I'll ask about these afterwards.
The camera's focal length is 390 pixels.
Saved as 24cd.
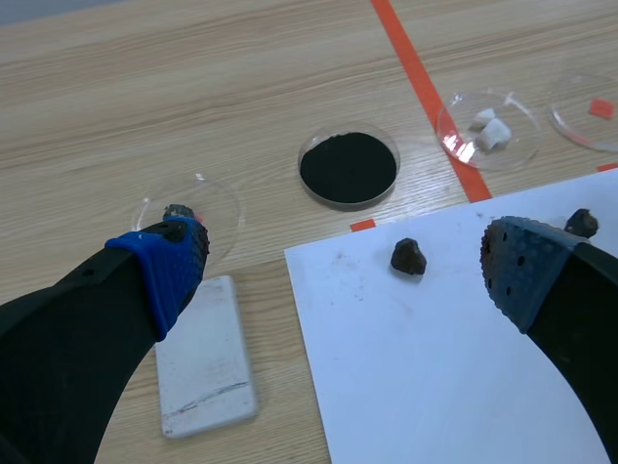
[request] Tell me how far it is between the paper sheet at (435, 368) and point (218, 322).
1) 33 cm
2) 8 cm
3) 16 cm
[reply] 3)
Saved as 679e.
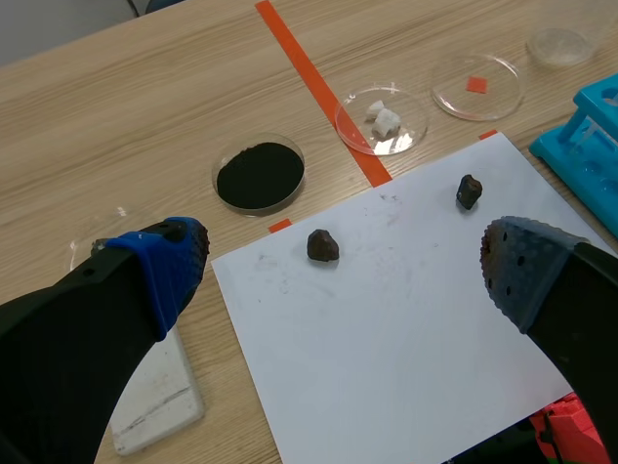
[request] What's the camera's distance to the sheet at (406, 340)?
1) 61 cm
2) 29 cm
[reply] 2)
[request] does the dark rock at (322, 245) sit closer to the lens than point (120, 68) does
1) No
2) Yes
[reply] 2)
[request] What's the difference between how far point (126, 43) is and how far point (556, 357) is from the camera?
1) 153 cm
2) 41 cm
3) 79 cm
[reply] 2)
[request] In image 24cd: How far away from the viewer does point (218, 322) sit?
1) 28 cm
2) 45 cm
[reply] 1)
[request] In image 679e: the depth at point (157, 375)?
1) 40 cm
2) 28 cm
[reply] 2)
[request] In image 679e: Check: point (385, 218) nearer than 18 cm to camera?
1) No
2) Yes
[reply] 1)
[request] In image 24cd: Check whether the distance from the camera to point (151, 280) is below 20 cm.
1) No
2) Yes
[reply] 2)
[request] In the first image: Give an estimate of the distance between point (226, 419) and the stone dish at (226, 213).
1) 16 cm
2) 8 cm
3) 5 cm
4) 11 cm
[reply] 1)
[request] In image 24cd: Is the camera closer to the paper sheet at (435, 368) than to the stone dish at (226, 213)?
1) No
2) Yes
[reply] 2)
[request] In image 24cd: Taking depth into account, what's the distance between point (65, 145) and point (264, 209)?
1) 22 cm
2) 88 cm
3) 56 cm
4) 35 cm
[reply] 1)
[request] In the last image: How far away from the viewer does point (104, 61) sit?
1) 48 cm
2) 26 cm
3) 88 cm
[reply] 1)
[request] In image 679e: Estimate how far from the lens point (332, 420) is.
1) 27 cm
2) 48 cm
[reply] 1)
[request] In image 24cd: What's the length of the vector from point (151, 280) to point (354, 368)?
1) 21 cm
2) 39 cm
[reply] 1)
